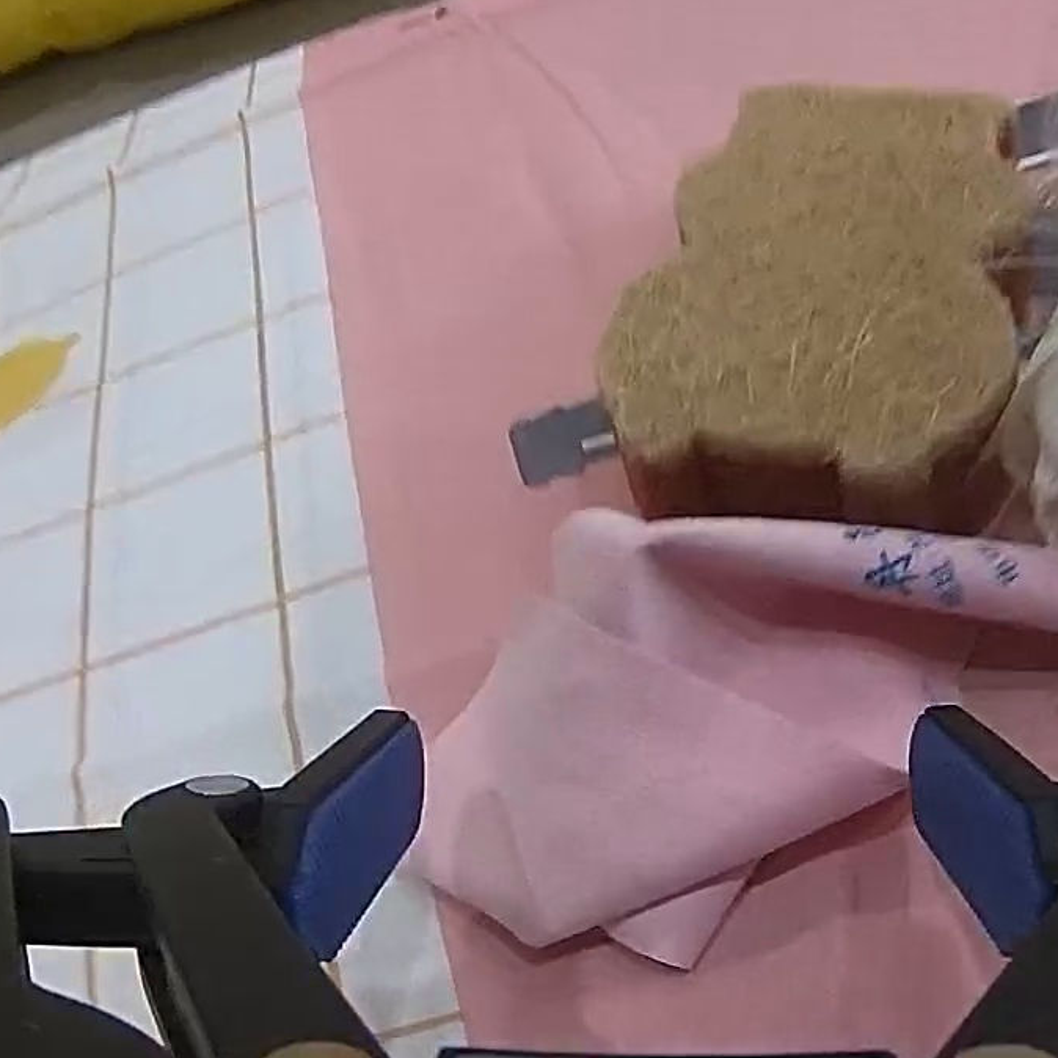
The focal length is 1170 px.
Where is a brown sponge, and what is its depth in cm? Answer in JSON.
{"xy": [821, 358], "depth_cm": 19.7}
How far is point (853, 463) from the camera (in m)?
0.182
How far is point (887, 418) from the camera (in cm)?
18.5
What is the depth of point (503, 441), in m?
0.247
